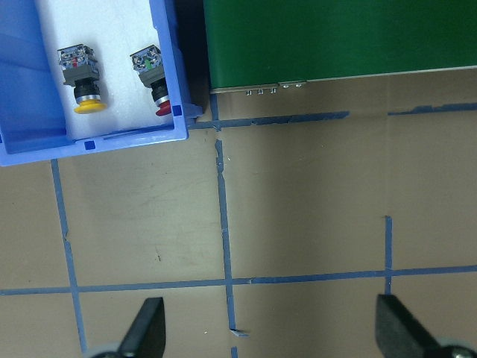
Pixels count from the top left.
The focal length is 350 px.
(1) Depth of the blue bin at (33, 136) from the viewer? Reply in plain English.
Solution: The camera sees the blue bin at a depth of 402 millimeters.
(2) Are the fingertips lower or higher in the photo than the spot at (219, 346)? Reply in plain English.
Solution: In the photo, the fingertips appear higher than the spot at (219, 346).
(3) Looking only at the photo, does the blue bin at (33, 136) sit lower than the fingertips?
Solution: No.
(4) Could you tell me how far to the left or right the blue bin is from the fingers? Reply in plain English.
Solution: Measured left/right from the fingertips, the blue bin sits 255 millimeters left.
